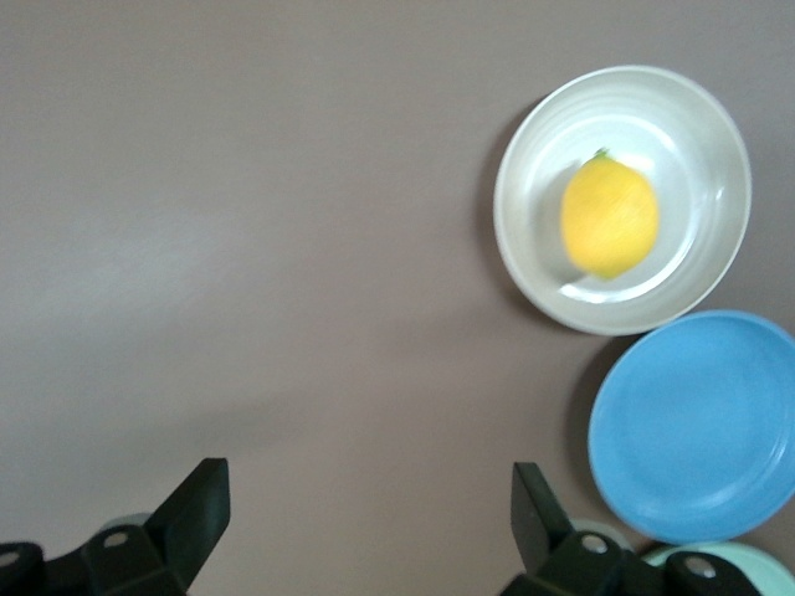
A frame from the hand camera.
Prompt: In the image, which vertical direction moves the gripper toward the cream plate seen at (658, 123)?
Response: Up.

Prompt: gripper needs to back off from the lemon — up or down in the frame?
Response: Down.

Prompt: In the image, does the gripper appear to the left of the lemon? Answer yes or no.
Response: Yes.

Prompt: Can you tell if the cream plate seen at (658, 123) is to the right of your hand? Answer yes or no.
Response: Yes.

